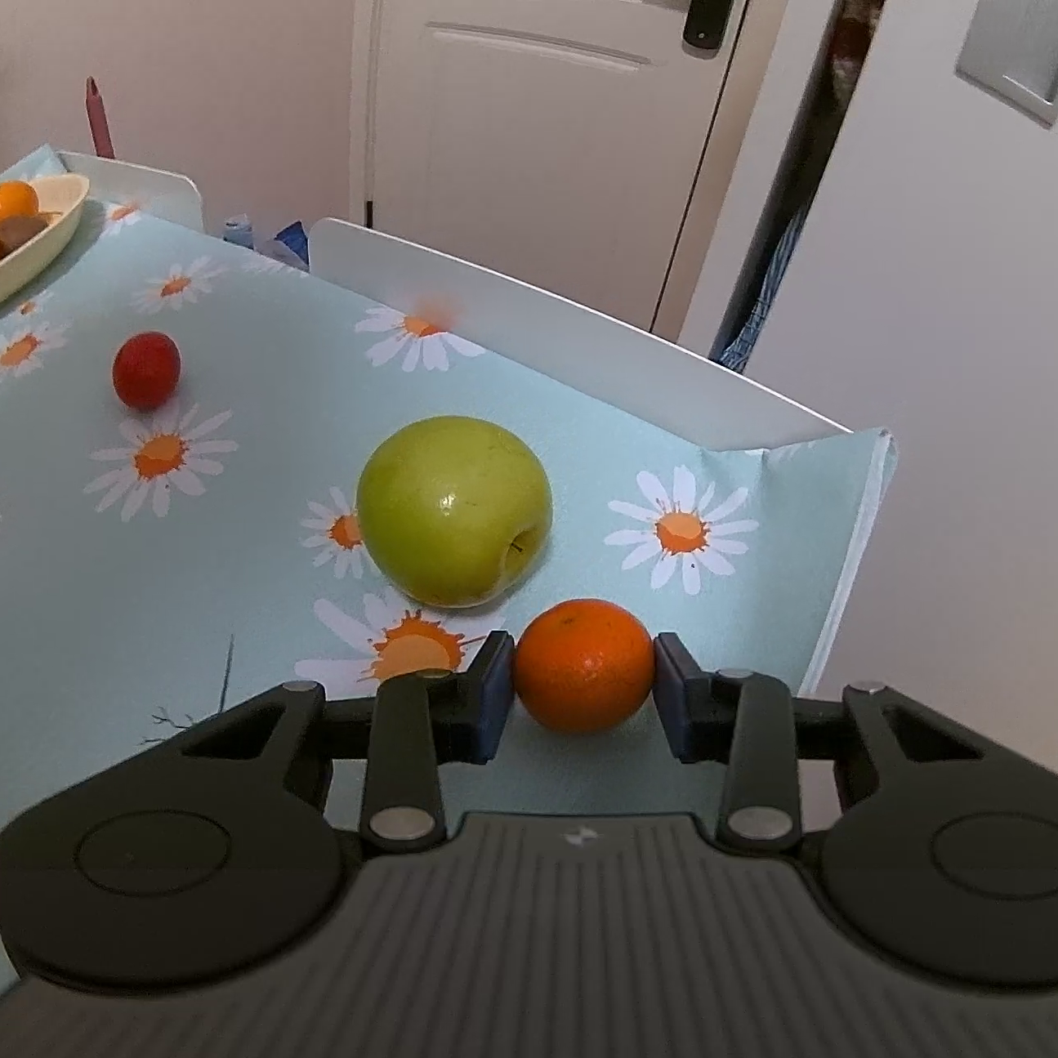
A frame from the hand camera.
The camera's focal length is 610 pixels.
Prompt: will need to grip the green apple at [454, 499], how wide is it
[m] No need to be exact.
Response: Just about 0.05 m.

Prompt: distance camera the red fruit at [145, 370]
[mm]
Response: Estimated at 198 mm.

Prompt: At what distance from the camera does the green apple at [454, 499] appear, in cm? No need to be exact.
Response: I'd say 15 cm.

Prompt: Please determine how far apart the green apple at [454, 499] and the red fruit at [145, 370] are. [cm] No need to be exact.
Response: It's about 16 cm.

